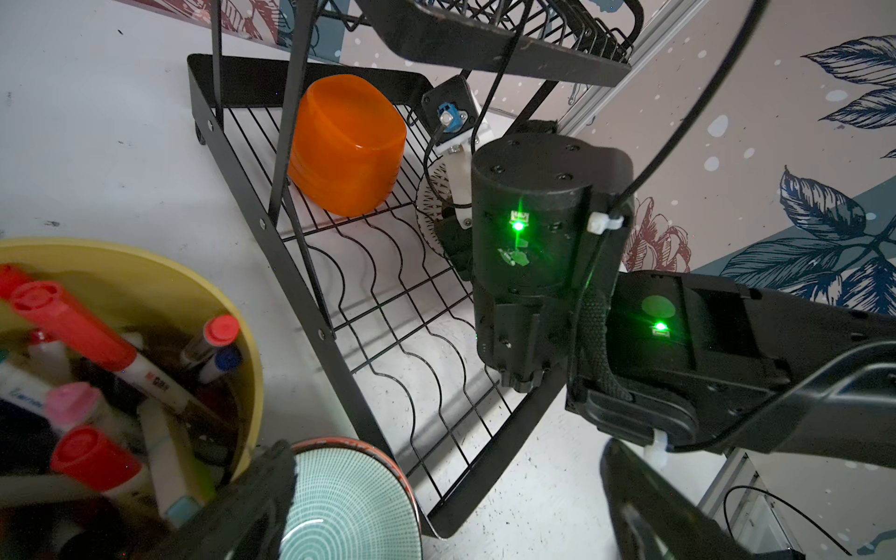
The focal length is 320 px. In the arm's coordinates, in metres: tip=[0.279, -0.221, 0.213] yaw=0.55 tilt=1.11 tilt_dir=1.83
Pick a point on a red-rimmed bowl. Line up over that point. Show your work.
Red-rimmed bowl: at (388, 465)
Where the gripper would land: (333, 474)
Gap right in the image ≈ 0.028 m
Gap up in the image ≈ 0.004 m
Image right, in the arm's axes = (cos(yaw), sin(yaw)) = (cos(0.55), sin(0.55)) = (0.853, 0.523)
Image up, in the arm's axes = (-sin(yaw), cos(yaw)) = (-0.523, 0.853)
Move = gap right × image right + gap up × image up = 0.028 × (0.853, 0.523) + 0.004 × (-0.523, 0.853) = (0.022, 0.018) m
Goal = tip + move = (0.279, -0.221) + (0.022, 0.018) = (0.301, -0.203) m
Distance to move = √(0.022² + 0.018²) = 0.028 m
Lined up to begin with (within 0.02 m)? 0.028 ≥ 0.02, so no
